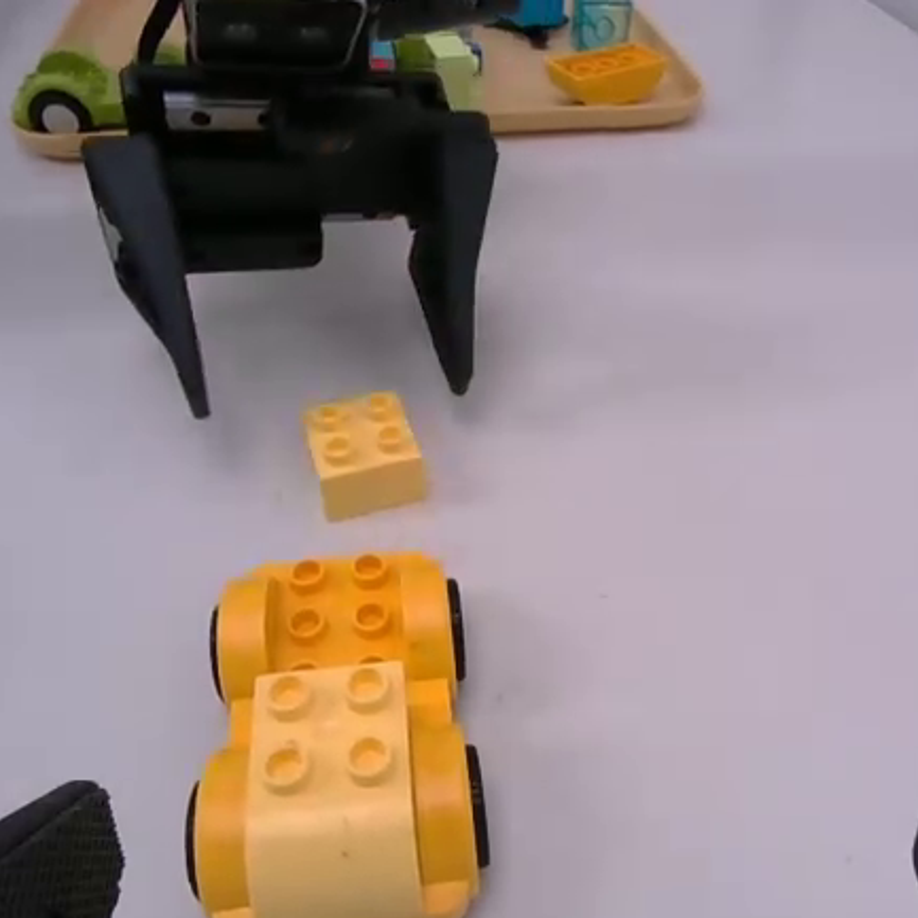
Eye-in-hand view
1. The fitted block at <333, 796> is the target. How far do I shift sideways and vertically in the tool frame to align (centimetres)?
Move 3cm left and 5cm down.
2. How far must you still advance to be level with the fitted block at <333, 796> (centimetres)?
Something like 5cm.
